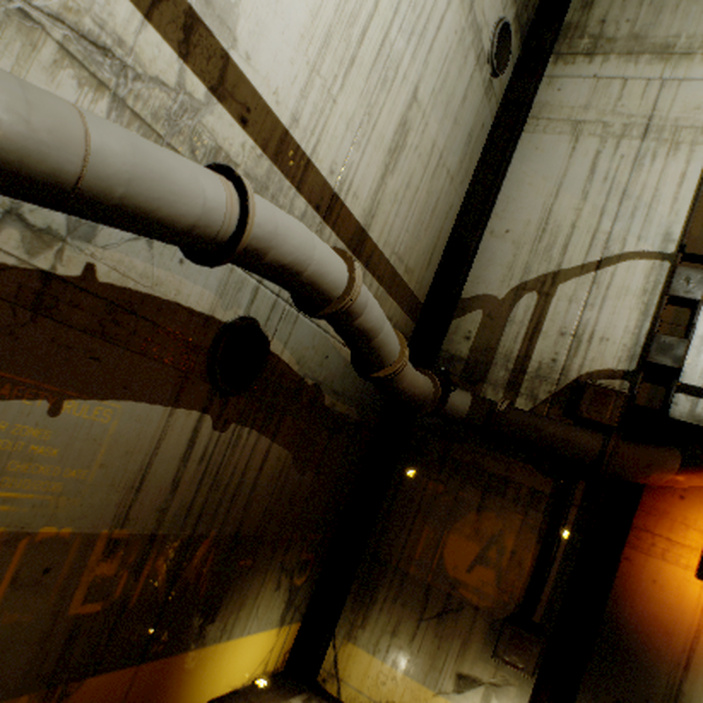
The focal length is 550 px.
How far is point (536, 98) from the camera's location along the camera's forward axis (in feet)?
32.1

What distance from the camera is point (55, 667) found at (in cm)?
458

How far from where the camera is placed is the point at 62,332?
395 centimetres

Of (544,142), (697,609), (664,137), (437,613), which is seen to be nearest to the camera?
(697,609)

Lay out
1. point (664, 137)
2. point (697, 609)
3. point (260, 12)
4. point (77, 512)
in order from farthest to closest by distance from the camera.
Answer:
point (664, 137) > point (697, 609) > point (260, 12) > point (77, 512)

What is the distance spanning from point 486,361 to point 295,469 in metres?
3.57

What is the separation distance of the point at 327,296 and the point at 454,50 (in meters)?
5.23

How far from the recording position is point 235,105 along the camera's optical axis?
4.79m

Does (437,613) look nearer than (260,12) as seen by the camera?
No

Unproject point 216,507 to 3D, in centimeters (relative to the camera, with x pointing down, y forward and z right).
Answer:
(171, 589, -147)

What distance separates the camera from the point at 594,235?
8585 mm

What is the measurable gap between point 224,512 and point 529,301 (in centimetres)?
561

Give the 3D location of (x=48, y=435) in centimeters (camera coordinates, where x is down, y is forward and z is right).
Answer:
(63, 404, -223)

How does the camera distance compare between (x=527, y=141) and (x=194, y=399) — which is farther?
(x=527, y=141)

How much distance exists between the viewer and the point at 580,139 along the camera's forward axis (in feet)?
30.1

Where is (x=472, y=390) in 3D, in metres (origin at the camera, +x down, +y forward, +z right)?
(0.64, 8.61, 1.92)

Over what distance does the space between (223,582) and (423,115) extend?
21.4ft

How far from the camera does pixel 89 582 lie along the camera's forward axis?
4.67 meters

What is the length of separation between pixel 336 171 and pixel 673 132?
5.80 meters

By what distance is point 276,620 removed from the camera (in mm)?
7653

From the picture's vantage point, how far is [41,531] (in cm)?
417

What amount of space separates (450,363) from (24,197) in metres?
7.15

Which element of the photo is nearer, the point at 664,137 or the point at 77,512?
the point at 77,512
